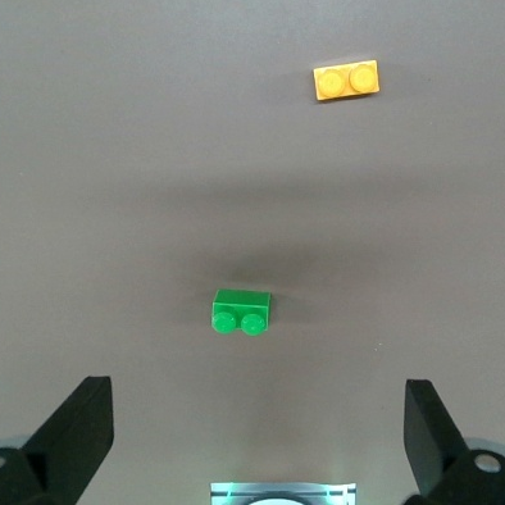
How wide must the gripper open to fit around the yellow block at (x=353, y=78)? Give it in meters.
I'd put it at 0.032 m.
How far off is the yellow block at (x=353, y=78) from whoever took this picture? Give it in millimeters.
The yellow block at (x=353, y=78) sits about 486 mm away.
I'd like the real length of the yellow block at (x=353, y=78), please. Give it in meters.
My estimate is 0.061 m.
